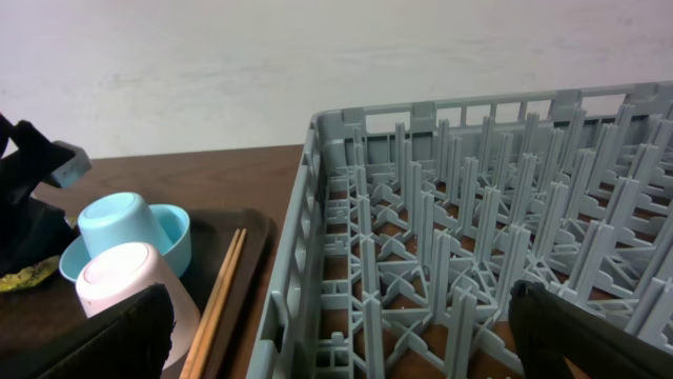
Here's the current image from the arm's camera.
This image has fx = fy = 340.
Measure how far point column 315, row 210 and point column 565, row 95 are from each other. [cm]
Roughly 35.8 centimeters.

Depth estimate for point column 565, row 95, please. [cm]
It's roughly 43.2 centimeters from the lens.

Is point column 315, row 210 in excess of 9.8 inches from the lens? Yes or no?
yes

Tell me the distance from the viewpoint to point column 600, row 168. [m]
0.388 meters.

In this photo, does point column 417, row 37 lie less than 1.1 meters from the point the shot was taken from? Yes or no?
yes

